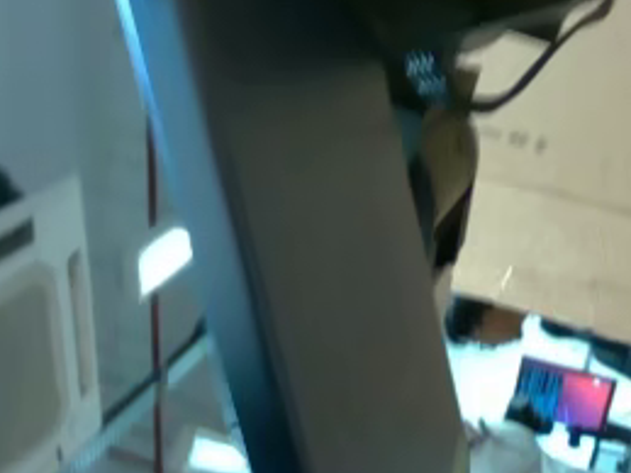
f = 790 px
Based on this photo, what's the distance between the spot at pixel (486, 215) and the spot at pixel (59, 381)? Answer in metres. 2.214 m
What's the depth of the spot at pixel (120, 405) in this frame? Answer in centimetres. 352.6 cm
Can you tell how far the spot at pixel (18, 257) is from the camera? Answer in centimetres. 248.7 cm
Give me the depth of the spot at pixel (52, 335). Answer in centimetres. 267.6 cm
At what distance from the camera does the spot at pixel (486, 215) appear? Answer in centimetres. 85.6 cm
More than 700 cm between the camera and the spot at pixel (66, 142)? no
